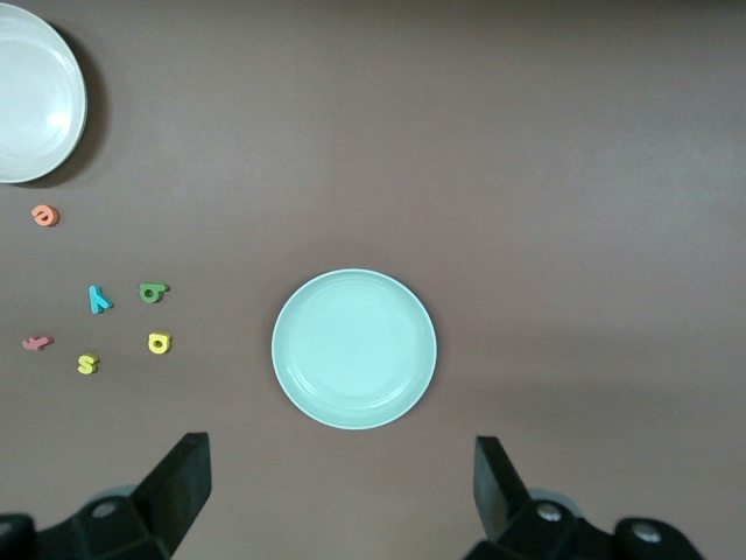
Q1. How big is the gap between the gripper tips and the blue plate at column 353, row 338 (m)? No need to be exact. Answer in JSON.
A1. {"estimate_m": 0.40}

